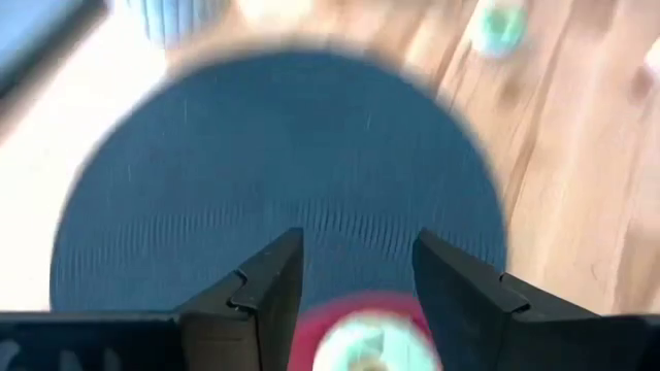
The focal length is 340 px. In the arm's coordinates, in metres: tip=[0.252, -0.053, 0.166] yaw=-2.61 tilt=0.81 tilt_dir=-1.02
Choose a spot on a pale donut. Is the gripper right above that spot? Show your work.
Pale donut: pixel (363, 345)
Spot straight below the gripper: (351, 306)
Error right in the image ≈ 0.008 m
Error up in the image ≈ -0.027 m
Image right, in the arm's axes = (cos(yaw), sin(yaw)) = (cos(-2.61), sin(-2.61)) = (-0.862, -0.507)
Image up, in the arm's axes = (-sin(yaw), cos(yaw)) = (0.507, -0.862)
Move = error right × image right + error up × image up = 0.008 × (-0.862, -0.507) + (-0.027) × (0.507, -0.862) = (-0.021, 0.019) m
New position = tip + move = (0.252, -0.053) + (-0.021, 0.019) = (0.231, -0.034) m
Distance to move = √((-0.021)² + 0.019²) = 0.028 m
Lined up (within 0.02 m)? 0.028 ≥ 0.02, so no
